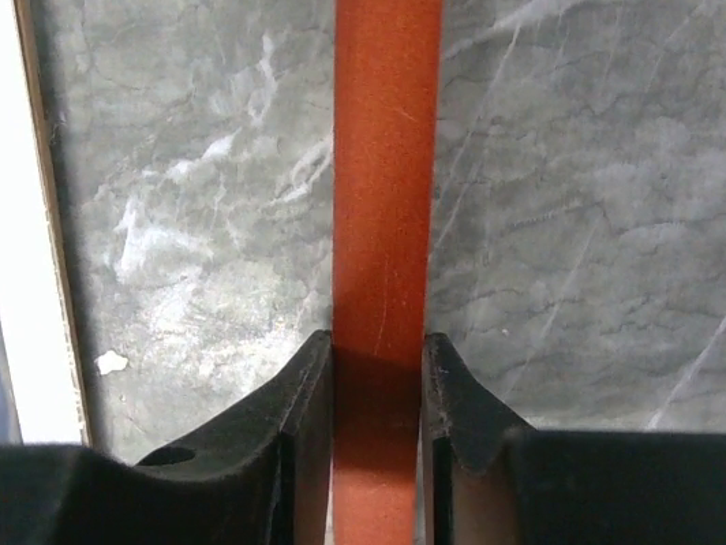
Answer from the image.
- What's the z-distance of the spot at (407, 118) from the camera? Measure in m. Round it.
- Approximately 0.12 meters.
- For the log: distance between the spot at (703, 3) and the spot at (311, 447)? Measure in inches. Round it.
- Approximately 5 inches.
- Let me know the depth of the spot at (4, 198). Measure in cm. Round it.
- Approximately 15 centimeters.
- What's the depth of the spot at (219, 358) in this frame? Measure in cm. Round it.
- Approximately 16 centimeters.
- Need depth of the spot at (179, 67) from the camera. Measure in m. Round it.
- Approximately 0.14 meters.
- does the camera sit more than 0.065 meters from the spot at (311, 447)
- Yes.
